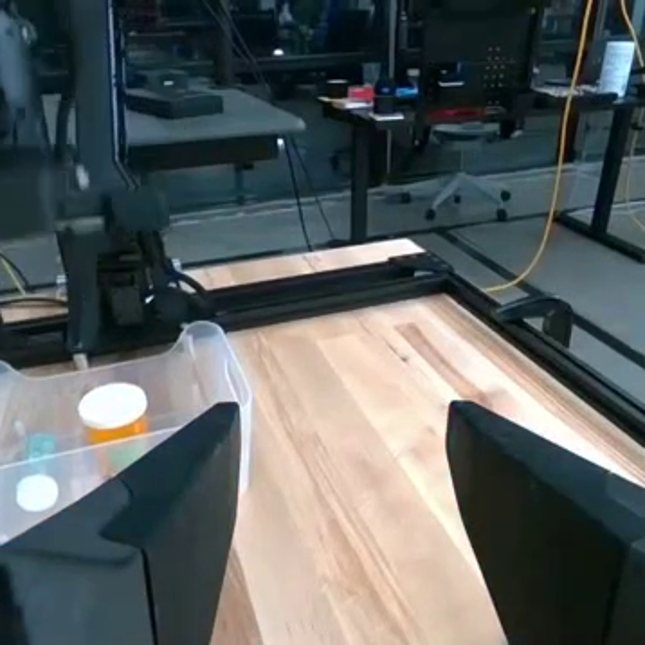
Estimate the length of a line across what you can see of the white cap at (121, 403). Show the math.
True size ≈ 4.4 cm
Opposite edges: (80, 414), (145, 397)
Apparent size = √((145 − 80)² + (414 − 397)²) = 67 px
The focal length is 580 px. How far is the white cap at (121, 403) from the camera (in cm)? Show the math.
Depth = focal length × true size ÷ apparent size = 580 × 4.4 ÷ 67 = 38.1 cm
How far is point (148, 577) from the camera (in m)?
0.059
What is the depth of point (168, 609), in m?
0.065
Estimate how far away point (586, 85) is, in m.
2.568
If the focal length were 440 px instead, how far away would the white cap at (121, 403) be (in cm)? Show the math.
Depth = focal length × true size ÷ apparent size = 440 × 4.4 ÷ 67 = 28.9 cm
